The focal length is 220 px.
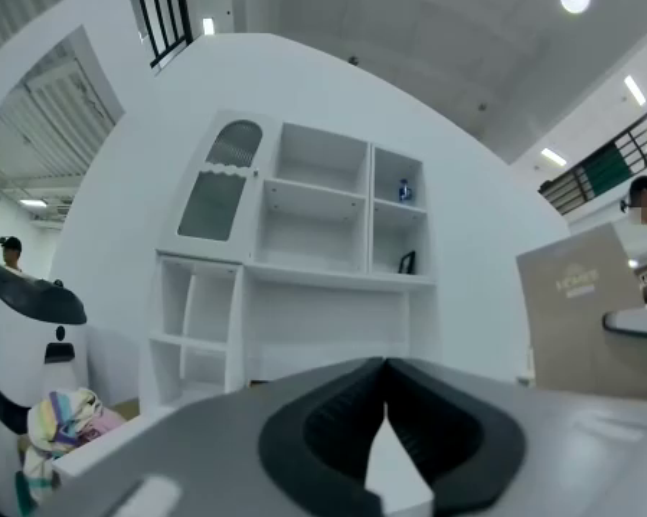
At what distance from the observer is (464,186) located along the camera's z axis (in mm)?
1295

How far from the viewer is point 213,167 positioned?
783mm

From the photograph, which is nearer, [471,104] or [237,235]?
[237,235]

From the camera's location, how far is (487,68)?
8.111ft

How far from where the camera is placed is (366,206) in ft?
2.752

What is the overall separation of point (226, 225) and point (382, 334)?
78.5 centimetres

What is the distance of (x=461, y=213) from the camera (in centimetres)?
121.7

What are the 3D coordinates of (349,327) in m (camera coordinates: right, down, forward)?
(0.108, 0.310, 0.948)

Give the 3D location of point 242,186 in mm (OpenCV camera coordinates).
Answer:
(-301, -258, 782)

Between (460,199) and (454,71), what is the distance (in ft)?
12.518

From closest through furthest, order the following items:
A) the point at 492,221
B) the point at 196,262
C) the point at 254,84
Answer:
1. the point at 196,262
2. the point at 492,221
3. the point at 254,84

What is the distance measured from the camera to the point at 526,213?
1320mm

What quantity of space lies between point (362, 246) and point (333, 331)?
15.83 inches

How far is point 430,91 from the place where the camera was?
3.364 metres

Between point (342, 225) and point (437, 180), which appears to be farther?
point (437, 180)

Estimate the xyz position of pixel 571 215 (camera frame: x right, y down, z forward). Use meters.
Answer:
(4.878, -0.866, 2.540)

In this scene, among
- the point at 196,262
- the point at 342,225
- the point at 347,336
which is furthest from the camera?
the point at 342,225

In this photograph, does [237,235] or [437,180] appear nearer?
[237,235]

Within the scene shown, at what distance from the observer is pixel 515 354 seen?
3.090ft

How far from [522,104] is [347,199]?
16.665ft

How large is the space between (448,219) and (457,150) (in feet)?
2.420

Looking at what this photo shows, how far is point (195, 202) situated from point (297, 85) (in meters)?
1.310

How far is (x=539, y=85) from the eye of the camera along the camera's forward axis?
2.112m
